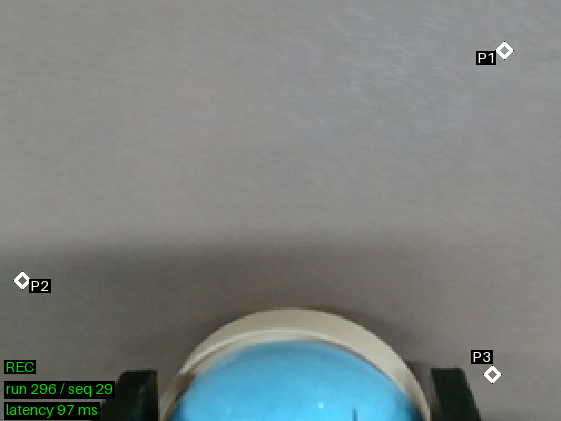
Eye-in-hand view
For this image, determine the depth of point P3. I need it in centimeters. 17.1 cm
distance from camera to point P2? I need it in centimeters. 17.6 cm
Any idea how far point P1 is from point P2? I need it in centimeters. 12.8 cm
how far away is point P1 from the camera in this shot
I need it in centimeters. 16.6 cm
